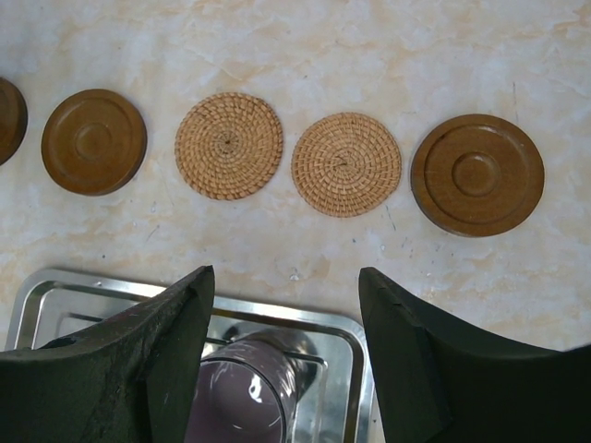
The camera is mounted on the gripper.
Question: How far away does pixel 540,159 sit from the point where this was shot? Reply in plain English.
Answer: Maybe 306mm.

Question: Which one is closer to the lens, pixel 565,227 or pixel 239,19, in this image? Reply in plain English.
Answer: Pixel 565,227 is the nearer one.

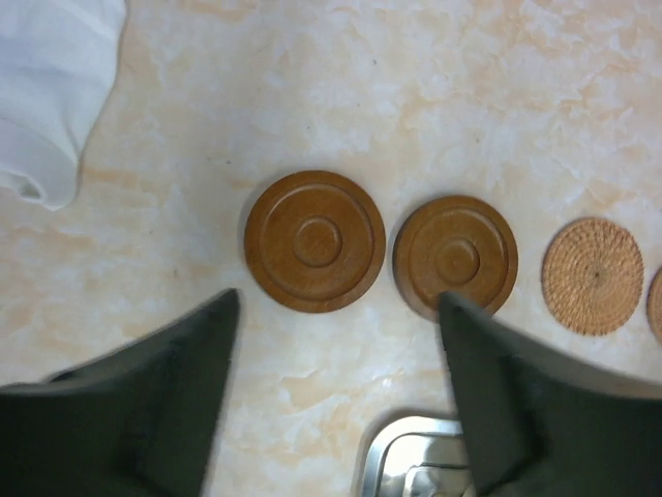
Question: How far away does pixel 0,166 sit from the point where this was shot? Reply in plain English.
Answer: Maybe 232mm.

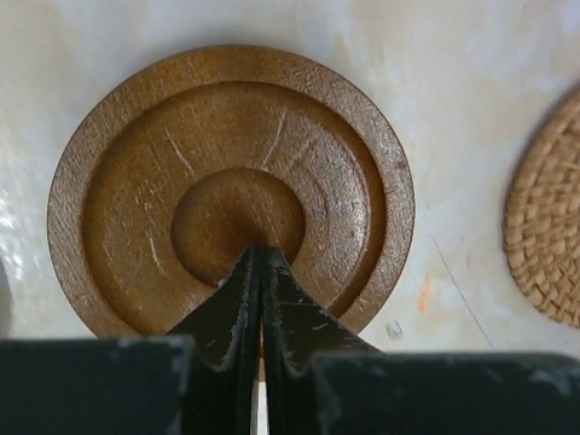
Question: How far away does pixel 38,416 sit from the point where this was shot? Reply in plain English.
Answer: Maybe 31mm.

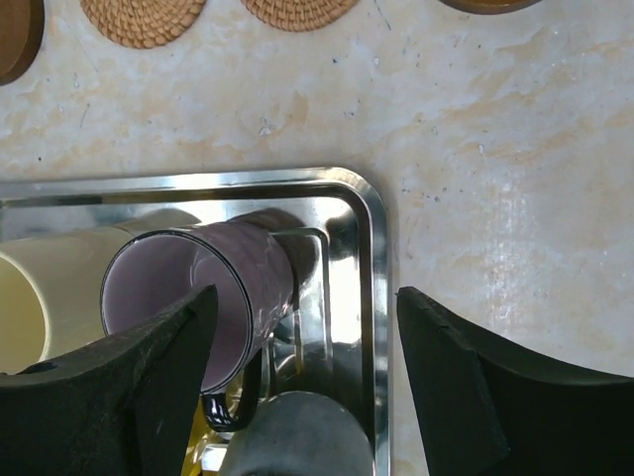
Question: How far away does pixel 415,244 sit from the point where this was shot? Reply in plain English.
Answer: Maybe 252mm.

